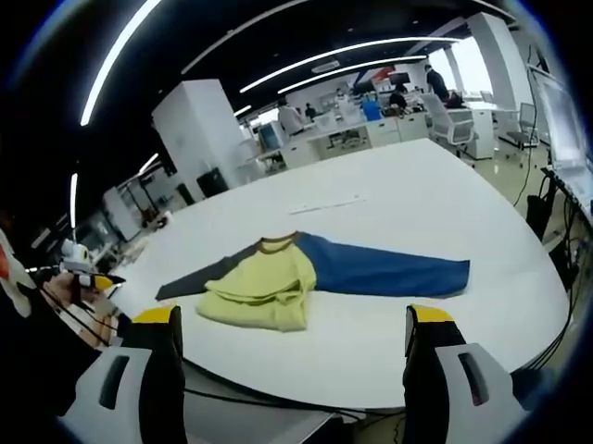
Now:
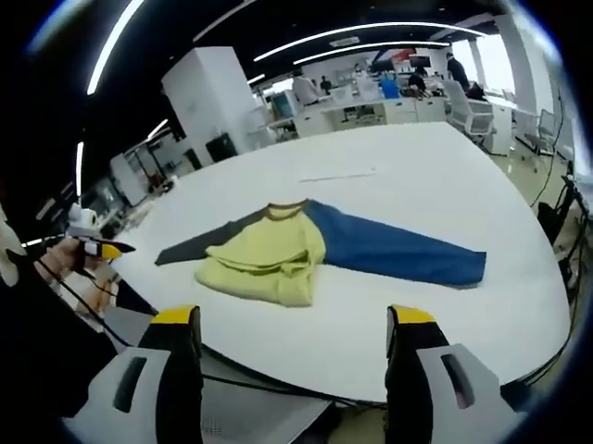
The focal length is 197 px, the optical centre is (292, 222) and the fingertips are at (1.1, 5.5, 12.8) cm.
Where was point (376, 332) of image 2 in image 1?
[369, 347]
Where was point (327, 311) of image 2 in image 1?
[322, 333]
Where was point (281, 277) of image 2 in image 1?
[276, 306]
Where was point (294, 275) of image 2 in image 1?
[288, 303]
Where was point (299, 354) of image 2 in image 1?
[298, 373]
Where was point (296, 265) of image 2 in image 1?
[290, 293]
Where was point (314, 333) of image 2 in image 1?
[311, 353]
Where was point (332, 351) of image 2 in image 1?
[328, 368]
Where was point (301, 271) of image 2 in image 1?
[295, 299]
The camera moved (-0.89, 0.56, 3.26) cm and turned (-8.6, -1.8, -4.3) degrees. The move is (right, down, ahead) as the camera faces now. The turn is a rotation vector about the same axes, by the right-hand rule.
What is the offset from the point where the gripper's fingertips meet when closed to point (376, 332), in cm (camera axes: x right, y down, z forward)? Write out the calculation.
Match in image 1: (369, 347)
Lens distortion: too large to triangulate
Depth by eye ≈ 22.6 cm
Right of the camera ≈ 11.8 cm
Down from the camera ≈ 15.4 cm
Offset = (right, down, depth) - fingertips = (11.8, 15.4, 22.6) - (1.1, 5.5, 12.8) = (10.7, 9.9, 9.8) cm
Between the fingers? no
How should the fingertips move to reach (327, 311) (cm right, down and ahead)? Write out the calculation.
Match in image 1: (322, 333)
Lens distortion: too large to triangulate
Depth by eye ≈ 28.3 cm
Right of the camera ≈ 5.5 cm
Down from the camera ≈ 13.9 cm
Offset = (right, down, depth) - fingertips = (5.5, 13.9, 28.3) - (1.1, 5.5, 12.8) = (4.4, 8.4, 15.5) cm
Between the fingers? no
